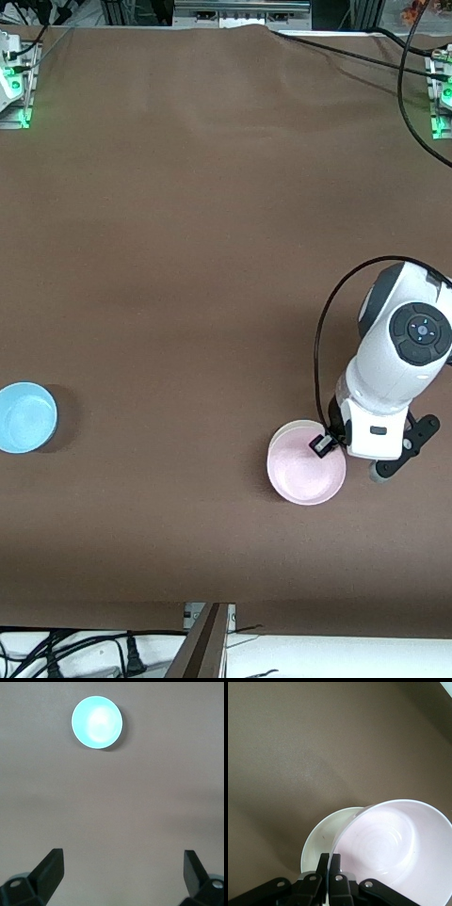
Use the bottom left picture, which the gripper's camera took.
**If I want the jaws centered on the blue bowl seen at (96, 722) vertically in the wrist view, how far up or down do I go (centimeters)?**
up: 16.4 centimeters

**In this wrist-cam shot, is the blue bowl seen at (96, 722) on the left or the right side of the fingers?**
left

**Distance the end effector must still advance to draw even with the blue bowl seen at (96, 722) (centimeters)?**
around 37.8 centimeters

